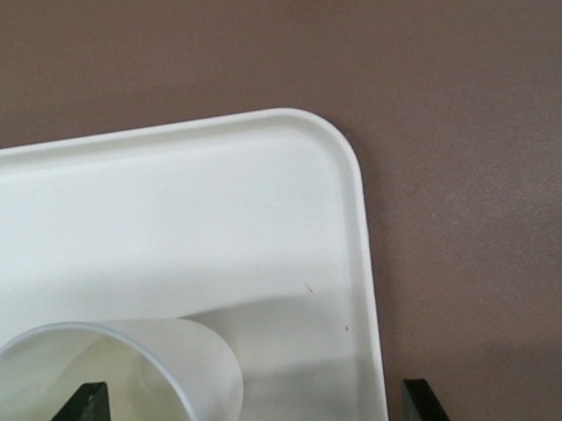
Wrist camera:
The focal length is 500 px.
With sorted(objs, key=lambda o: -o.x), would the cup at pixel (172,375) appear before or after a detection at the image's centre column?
after

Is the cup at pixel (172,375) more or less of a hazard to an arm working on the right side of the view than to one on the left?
less

